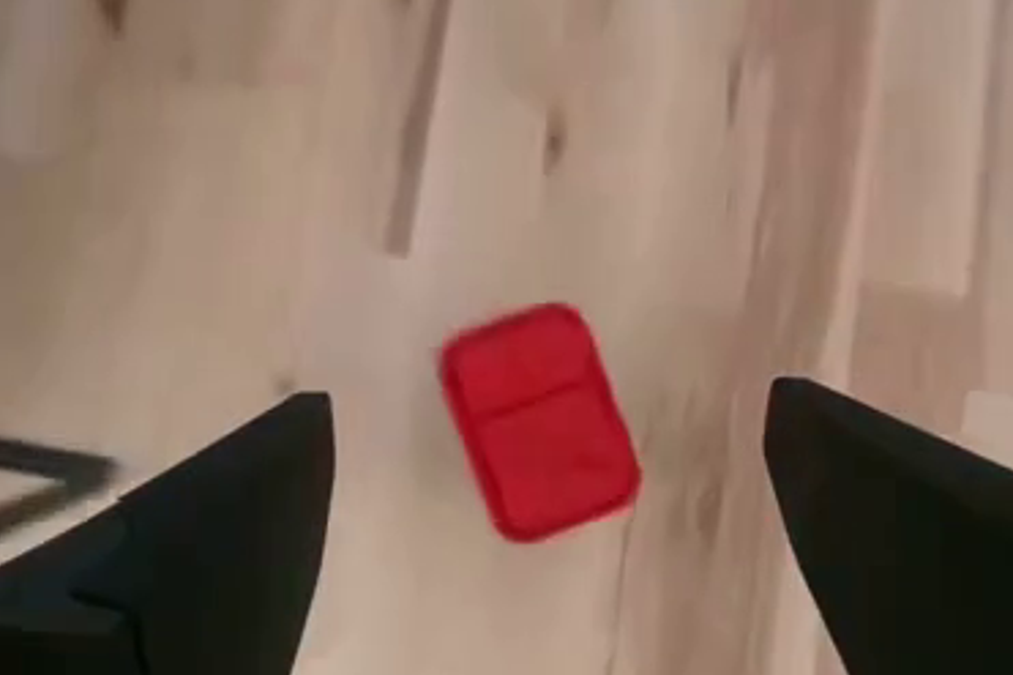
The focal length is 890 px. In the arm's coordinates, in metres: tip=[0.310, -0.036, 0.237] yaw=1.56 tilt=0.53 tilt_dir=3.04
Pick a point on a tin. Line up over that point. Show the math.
Tin: pixel (539, 449)
Where the gripper would land: (473, 438)
Gap right in the picture ≈ 0.020 m
Gap up in the picture ≈ -0.003 m
Picture right, in the arm's axes = (cos(yaw), sin(yaw)) = (cos(1.56), sin(1.56)) = (0.011, 1.000)
Picture up, in the arm's axes = (-sin(yaw), cos(yaw)) = (-1.000, 0.011)
Move = gap right × picture right + gap up × picture up = 0.020 × (0.011, 1.000) + (-0.003) × (-1.000, 0.011) = (0.003, 0.020) m
Goal = tip + move = (0.310, -0.036) + (0.003, 0.020) = (0.313, -0.016) m
Length of the move = √(0.003² + 0.020²) = 0.02022 m
Lined up before the move (within 0.02 m)? 0.02022 ≥ 0.02, so no
